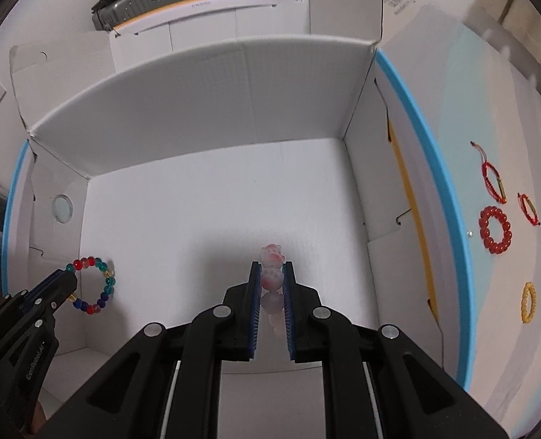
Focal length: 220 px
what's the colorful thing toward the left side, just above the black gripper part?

a multicolored beaded bracelet

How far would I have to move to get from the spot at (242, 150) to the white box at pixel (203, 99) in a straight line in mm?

The segment joining the spot at (242, 150) and the white box at pixel (203, 99) has a length of 73 millimeters.

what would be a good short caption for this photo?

robot gripper working among beaded bracelets

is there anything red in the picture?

yep, there's some red over on the right side.

